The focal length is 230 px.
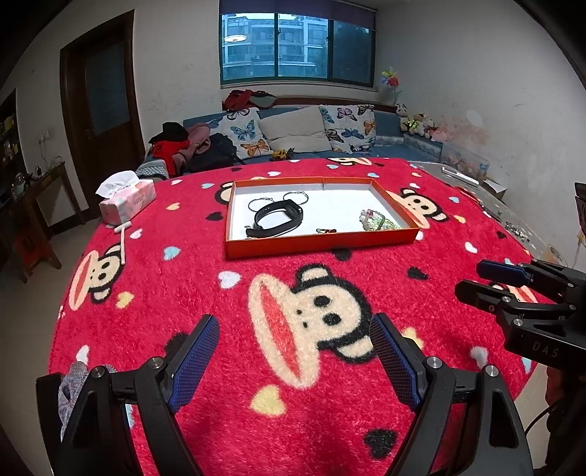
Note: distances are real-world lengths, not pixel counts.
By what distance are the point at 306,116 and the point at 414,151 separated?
1.202 m

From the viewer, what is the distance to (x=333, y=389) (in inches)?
6.90

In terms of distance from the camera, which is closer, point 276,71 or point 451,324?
point 451,324

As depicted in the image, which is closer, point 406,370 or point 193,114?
point 406,370

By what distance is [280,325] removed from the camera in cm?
22.6

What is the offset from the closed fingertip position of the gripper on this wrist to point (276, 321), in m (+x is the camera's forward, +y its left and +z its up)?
(0.100, 0.018, -0.036)

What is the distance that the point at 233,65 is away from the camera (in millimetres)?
1867

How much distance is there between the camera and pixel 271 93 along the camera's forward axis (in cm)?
207.5

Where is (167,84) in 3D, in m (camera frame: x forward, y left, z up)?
(1.299, 1.091, 1.468)

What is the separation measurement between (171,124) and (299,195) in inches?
56.92

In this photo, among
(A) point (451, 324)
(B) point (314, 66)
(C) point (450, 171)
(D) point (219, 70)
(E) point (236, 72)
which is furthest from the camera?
(B) point (314, 66)

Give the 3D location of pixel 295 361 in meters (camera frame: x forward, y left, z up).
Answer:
(0.197, -0.002, -0.102)

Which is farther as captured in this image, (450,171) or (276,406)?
(450,171)

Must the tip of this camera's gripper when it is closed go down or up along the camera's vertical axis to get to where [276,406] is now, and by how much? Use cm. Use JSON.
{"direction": "down", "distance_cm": 9.8}

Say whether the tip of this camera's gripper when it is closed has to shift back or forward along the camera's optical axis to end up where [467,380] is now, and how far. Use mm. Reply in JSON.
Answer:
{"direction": "back", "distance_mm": 71}

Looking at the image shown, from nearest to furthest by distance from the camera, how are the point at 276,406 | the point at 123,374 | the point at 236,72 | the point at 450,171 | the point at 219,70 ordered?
the point at 123,374 < the point at 276,406 < the point at 450,171 < the point at 219,70 < the point at 236,72

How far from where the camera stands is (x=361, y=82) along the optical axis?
7.868ft

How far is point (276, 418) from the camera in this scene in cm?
15.5

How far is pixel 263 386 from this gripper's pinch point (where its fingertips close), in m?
0.101

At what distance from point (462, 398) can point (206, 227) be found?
1.251 ft

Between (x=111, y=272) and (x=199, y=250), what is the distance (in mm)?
162

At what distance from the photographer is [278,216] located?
37.6 centimetres

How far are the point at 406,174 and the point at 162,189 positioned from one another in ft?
2.191

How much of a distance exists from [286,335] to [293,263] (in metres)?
0.104

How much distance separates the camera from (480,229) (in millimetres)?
370

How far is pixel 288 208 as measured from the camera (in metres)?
0.373

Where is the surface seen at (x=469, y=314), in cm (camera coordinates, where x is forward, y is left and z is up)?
(22.3, -23.3, -8.0)
